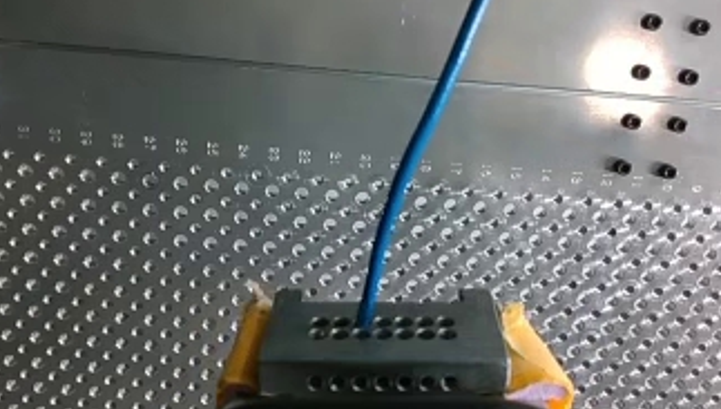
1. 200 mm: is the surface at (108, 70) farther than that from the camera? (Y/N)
Y.
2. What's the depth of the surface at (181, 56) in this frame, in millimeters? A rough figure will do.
426 mm.
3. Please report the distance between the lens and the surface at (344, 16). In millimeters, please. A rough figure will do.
417 mm.
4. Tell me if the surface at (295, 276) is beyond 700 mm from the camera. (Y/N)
N.
